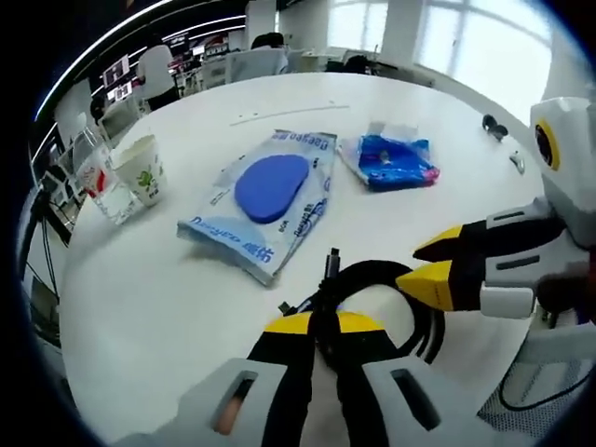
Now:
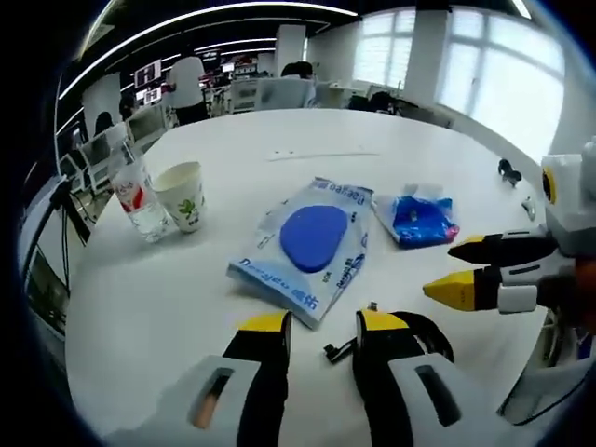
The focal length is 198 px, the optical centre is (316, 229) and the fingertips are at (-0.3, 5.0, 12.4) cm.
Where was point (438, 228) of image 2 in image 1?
[414, 170]
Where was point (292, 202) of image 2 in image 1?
[250, 156]
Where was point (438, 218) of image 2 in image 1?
[413, 160]
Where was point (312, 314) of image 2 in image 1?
[265, 268]
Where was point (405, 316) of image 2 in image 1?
[371, 266]
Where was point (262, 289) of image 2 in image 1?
[213, 246]
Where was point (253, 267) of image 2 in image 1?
[204, 224]
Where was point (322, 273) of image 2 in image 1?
[278, 222]
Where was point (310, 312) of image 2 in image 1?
[263, 266]
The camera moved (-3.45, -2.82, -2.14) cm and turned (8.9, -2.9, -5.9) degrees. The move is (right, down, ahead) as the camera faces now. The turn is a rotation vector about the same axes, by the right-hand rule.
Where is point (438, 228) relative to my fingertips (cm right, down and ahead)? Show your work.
Same point in image 1: (414, 170)
Lens distortion: too large to triangulate
Depth by eye ≈ 26.9 cm
Right of the camera ≈ 19.0 cm
Down from the camera ≈ -0.1 cm
From the fingertips = (right, down, depth) - fingertips = (19.0, -0.1, 26.9) - (-0.3, 5.0, 12.4) = (19.3, -5.1, 14.5) cm
Between the fingers? no
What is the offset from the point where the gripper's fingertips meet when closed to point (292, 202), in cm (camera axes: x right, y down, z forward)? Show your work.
Same point in image 1: (250, 156)
Lens distortion: too large to triangulate
Depth by eye ≈ 28.1 cm
Right of the camera = (x - centre x) * depth / focal length = (292 - 316) * 28.1 / 198 = -3.4 cm
Down from the camera = (y - centre y) * depth / focal length = (202 - 229) * 28.1 / 198 = -3.8 cm
From the fingertips = (right, down, depth) - fingertips = (-3.4, -3.8, 28.1) - (-0.3, 5.0, 12.4) = (-3.1, -8.8, 15.7) cm
Between the fingers? no
